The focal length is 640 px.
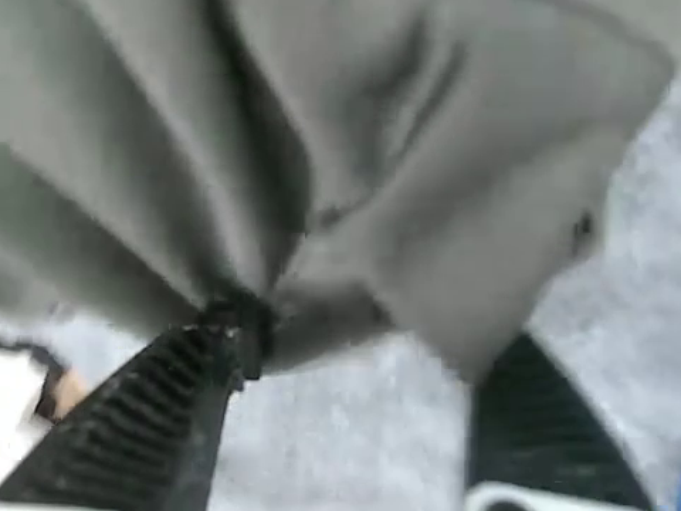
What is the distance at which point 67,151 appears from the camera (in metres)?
0.12

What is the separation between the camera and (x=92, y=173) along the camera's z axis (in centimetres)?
12.0

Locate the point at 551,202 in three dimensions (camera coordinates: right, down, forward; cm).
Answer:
(3.4, -0.9, 10.7)

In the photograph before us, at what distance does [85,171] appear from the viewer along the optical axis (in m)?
0.12

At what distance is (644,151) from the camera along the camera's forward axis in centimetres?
11.1

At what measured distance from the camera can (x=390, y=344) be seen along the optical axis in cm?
15.7

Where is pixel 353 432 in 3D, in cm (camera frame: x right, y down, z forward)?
(0.4, 5.0, 18.6)

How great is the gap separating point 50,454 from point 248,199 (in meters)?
0.06

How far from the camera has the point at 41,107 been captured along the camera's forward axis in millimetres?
114

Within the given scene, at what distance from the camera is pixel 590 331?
14.1cm

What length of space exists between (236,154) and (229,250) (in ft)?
0.07

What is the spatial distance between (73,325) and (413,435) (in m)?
0.10

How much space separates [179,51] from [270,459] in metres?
0.14

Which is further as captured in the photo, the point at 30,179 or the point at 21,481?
the point at 30,179

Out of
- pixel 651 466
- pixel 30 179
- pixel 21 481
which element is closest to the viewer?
pixel 21 481

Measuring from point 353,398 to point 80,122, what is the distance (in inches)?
3.96

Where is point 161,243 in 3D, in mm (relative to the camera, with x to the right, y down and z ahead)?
(-36, -2, 127)

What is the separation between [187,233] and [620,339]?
0.304ft

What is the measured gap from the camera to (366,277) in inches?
4.76

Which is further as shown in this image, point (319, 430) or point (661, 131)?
point (319, 430)

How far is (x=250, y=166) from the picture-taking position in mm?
118

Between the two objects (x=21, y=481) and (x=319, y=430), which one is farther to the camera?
(x=319, y=430)

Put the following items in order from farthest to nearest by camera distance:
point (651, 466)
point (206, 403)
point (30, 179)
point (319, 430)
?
point (319, 430) → point (651, 466) → point (30, 179) → point (206, 403)
